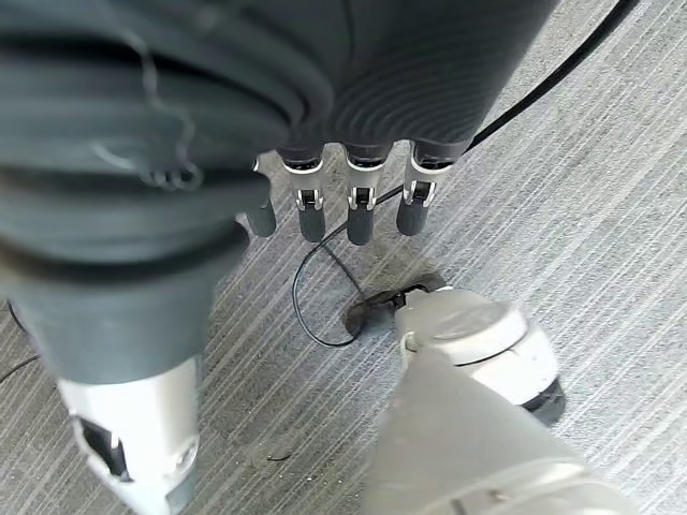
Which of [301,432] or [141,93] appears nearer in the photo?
[141,93]

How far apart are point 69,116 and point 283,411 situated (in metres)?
0.615

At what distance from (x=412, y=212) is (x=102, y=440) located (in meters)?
0.165

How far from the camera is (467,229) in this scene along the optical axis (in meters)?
0.561

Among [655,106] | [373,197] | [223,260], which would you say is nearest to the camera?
[223,260]

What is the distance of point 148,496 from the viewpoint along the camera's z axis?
0.072 m

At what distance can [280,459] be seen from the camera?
60.5 cm

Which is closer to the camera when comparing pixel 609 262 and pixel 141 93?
pixel 141 93

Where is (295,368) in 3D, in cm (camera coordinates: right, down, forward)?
(-5.4, 16.1, 58.6)

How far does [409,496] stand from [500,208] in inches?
21.62

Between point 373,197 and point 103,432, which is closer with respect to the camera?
point 103,432

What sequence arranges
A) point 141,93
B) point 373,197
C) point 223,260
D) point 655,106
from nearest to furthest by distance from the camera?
point 141,93, point 223,260, point 373,197, point 655,106

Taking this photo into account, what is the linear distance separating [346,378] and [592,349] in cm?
42.1

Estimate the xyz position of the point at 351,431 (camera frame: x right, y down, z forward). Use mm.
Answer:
(43, 272, 590)

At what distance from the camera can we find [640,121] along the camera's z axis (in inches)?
20.99

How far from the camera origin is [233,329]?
588 mm

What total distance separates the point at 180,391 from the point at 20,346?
0.765 m

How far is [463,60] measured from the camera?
0.064 meters

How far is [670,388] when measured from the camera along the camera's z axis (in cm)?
56.5

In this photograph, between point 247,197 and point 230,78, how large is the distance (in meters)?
0.021

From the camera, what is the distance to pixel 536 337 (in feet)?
0.705

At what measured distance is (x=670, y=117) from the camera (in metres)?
0.525

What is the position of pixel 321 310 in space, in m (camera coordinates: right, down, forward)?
(-0.009, 0.060, 0.573)
